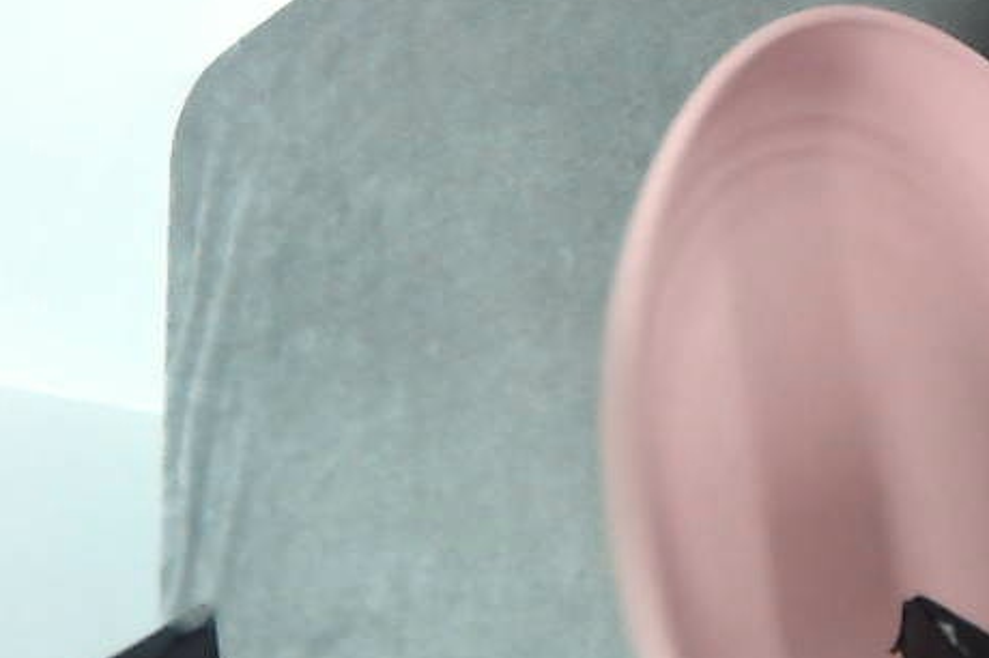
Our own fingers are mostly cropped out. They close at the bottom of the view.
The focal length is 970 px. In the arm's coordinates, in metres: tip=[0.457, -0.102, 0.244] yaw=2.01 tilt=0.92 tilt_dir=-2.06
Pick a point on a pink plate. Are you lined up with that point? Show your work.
Pink plate: at (873, 403)
Spot straight below the gripper: (707, 650)
Error right in the picture ≈ 0.004 m
Error up in the picture ≈ 0.058 m
Picture right, in the arm's axes = (cos(yaw), sin(yaw)) = (cos(2.01), sin(2.01)) = (-0.425, 0.905)
Picture up, in the arm's axes = (-sin(yaw), cos(yaw)) = (-0.905, -0.425)
Move = error right × picture right + error up × picture up = 0.004 × (-0.425, 0.905) + 0.058 × (-0.905, -0.425) = (-0.054, -0.021) m
Target = tip + move = (0.457, -0.102) + (-0.054, -0.021) = (0.403, -0.123) m
Distance to move = √((-0.054)² + (-0.021)²) = 0.058 m
Lined up (within 0.02 m)? 0.058 ≥ 0.02, so no
